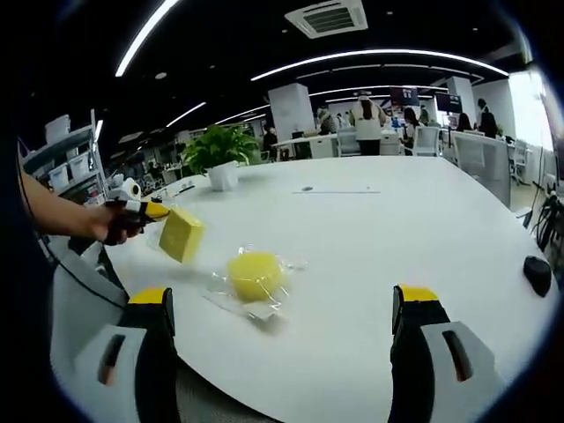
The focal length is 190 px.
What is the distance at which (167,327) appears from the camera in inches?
2.46

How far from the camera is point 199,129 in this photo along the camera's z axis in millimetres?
5397

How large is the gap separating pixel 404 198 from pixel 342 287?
348 mm

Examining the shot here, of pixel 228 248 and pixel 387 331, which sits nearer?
pixel 387 331

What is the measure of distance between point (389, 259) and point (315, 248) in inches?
5.30

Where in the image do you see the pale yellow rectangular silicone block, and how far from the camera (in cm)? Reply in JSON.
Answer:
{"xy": [181, 234], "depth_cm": 28.2}

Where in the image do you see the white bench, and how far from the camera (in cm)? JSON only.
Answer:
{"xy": [370, 229], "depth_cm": 35.0}

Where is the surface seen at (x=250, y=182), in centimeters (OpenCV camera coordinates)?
(-16.4, -12.7, 92.1)

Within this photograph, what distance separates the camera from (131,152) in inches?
173.11

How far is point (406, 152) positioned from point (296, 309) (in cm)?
281.1

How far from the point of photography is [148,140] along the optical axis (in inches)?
187.50

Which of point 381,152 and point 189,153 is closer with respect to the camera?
point 189,153

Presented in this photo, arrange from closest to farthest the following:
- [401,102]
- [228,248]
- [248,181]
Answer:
1. [228,248]
2. [248,181]
3. [401,102]

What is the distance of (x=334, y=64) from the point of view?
3571 millimetres

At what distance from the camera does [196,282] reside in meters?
0.299

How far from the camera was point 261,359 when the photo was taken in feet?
0.509

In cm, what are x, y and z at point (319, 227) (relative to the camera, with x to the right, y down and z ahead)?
(7.9, 4.3, 40.1)

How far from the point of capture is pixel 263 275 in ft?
0.789

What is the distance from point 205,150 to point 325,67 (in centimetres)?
475.3
